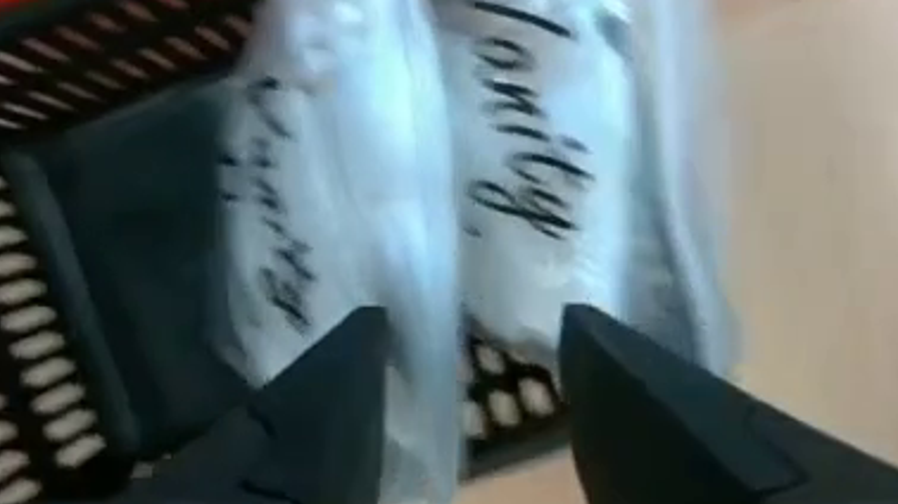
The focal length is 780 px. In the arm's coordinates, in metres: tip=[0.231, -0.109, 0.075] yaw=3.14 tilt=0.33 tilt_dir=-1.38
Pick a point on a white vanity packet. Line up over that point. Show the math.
White vanity packet: pixel (443, 172)
Going straight down, the gripper lands at: (486, 330)
Gap right in the picture ~ -0.007 m
Gap up in the picture ~ 0.025 m
Picture right, in the arm's axes = (cos(yaw), sin(yaw)) = (cos(3.14), sin(3.14)) = (-1.000, 0.002)
Picture up, in the arm's axes = (-sin(yaw), cos(yaw)) = (-0.002, -1.000)
Move = gap right * picture right + gap up * picture up = -0.007 * (-1.000, 0.002) + 0.025 * (-0.002, -1.000) = (0.007, -0.025) m
Goal = tip + move = (0.231, -0.109) + (0.007, -0.025) = (0.238, -0.134) m
Length of the move = sqrt(0.007**2 + (-0.025)**2) = 0.026 m
Lined up to begin with (within 0.02 m)? 0.026 >= 0.02, so no
